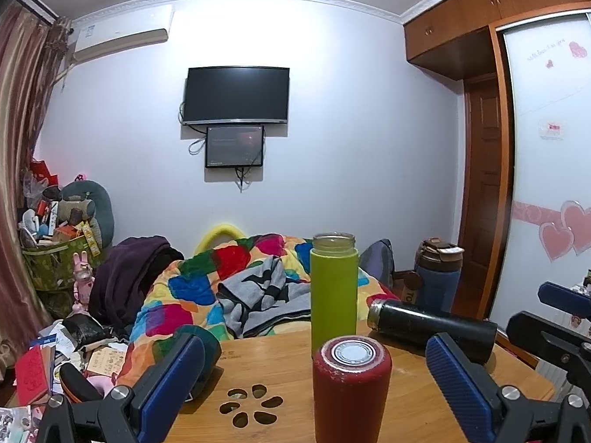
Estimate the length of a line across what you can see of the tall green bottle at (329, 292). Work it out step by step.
Physical size ≈ 6.1 cm
Endpoints: (310, 293), (357, 292)
Size in pixels = sqrt((357 - 310)^2 + (293 - 292)^2) = 47 px
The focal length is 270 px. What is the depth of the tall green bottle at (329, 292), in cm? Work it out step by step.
Depth = focal length * physical size / size in pixels = 270 * 6.1 / 47 = 35.0 cm
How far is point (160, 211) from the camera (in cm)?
169.0
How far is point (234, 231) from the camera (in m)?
1.91
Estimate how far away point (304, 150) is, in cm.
189.0
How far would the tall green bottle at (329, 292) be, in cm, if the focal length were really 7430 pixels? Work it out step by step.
Depth = focal length * physical size / size in pixels = 7430 * 6.1 / 47 = 964.3 cm
